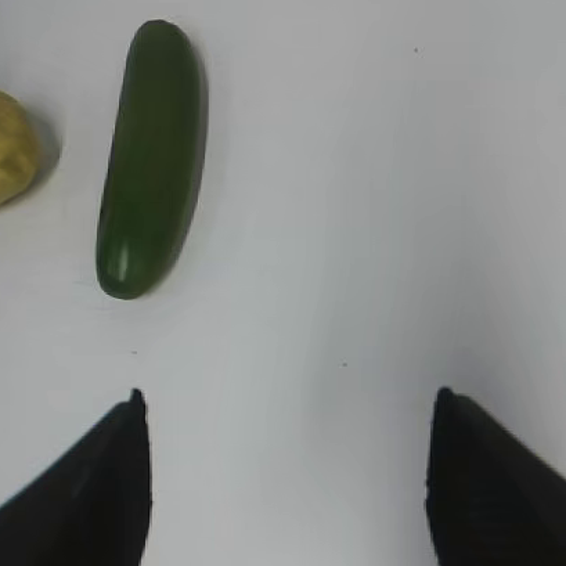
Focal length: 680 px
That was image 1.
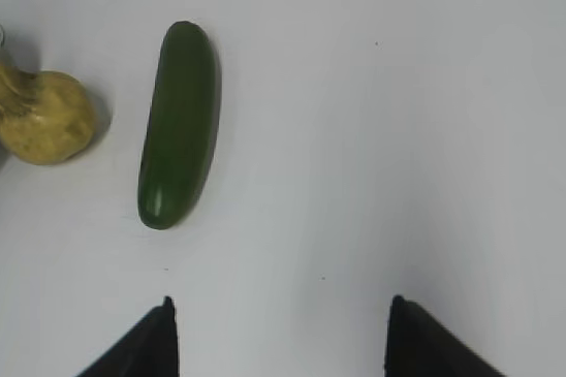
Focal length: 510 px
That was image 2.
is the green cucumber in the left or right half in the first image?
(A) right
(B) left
(B) left

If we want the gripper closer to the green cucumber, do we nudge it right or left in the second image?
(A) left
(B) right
(A) left

